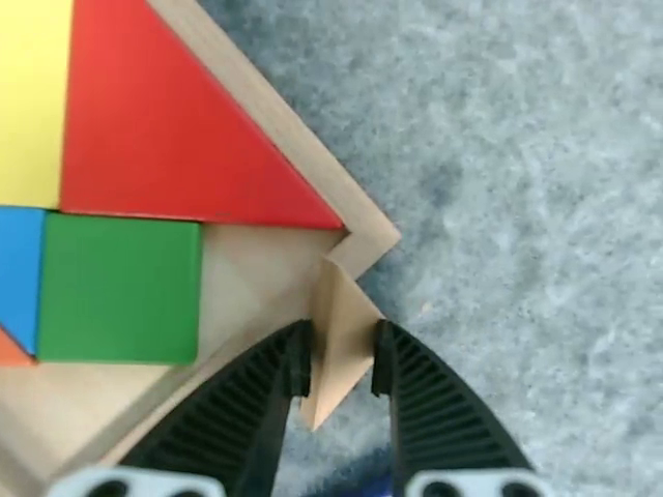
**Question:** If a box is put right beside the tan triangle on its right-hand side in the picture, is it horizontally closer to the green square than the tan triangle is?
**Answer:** no

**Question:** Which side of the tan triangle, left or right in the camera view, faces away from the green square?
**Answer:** right

